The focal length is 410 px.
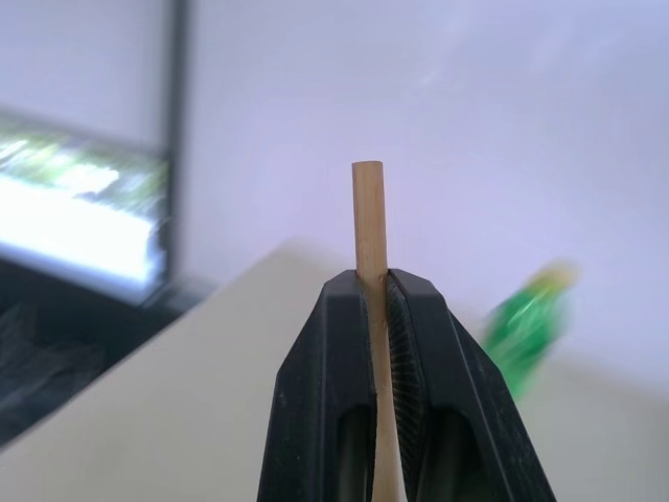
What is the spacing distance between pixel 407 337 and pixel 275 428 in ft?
0.086

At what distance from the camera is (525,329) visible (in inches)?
15.42

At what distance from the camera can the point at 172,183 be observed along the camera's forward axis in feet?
2.830

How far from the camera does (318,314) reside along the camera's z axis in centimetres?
7.7

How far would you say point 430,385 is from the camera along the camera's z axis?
0.062 metres

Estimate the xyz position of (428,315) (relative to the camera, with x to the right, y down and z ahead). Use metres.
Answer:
(0.016, 0.011, 0.073)

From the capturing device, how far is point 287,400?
6.3 cm

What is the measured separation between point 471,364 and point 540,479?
1.8 centimetres

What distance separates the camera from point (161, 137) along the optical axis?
0.825 m

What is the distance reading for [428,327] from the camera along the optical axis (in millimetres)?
70

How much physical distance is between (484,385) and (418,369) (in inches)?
0.41

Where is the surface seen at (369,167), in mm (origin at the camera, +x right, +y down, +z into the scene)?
(9, -21, 103)

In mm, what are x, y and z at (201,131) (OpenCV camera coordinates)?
(-257, -233, 792)

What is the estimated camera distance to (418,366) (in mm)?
65

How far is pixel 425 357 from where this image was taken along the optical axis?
6.6cm
